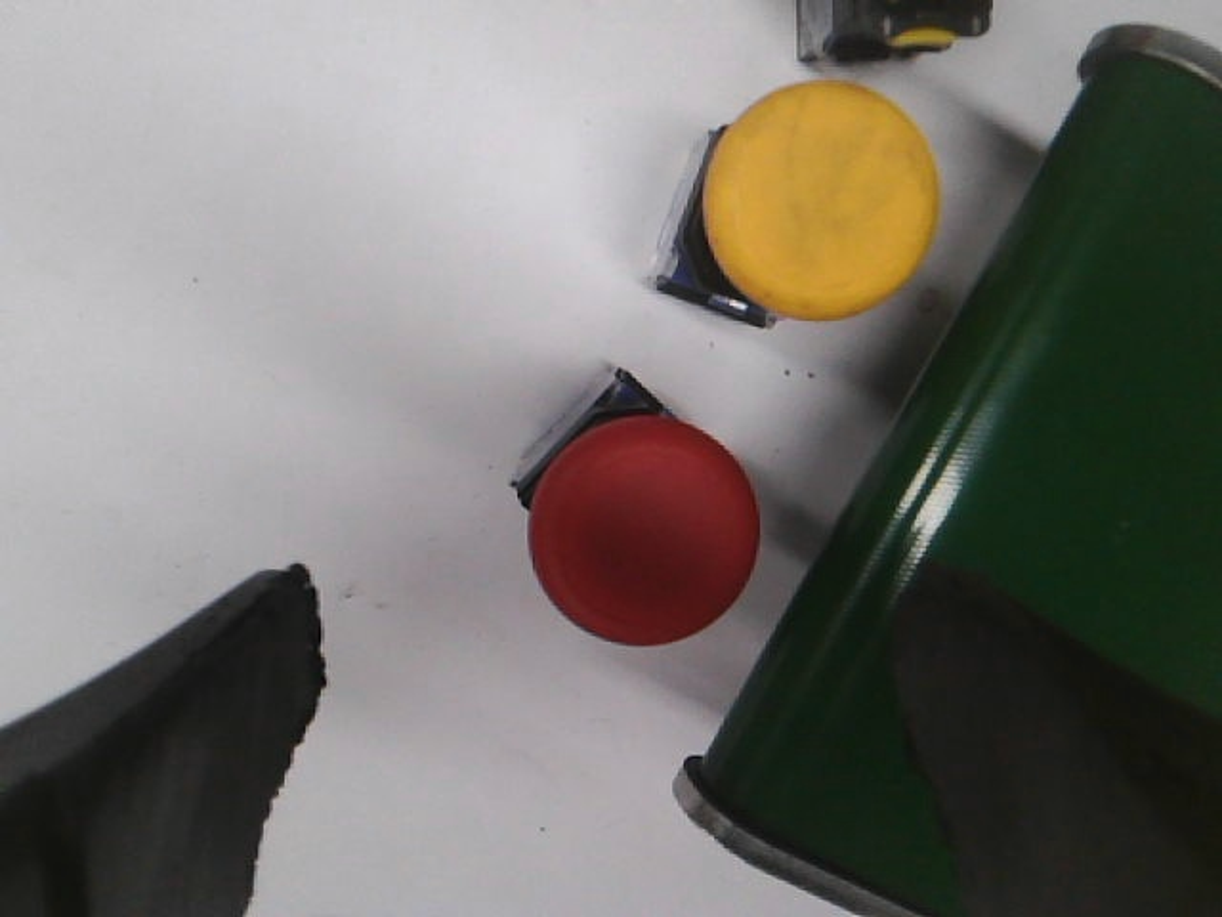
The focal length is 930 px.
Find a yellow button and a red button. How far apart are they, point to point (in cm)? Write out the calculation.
Yellow button: pixel (821, 182), depth ≈ 14.9 cm
Red button: pixel (642, 511), depth ≈ 15.2 cm
Offset across the image ≈ 6.0 cm
Depth offset = 15.2 - 14.9 = 0.3 cm
Straight-line distance = sqrt(offset across the image^2 + depth offset^2) = sqrt(6.0^2 + 0.3^2) = 6.0 cm
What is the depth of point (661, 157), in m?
0.22
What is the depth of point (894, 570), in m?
0.16
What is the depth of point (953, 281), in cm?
22.8
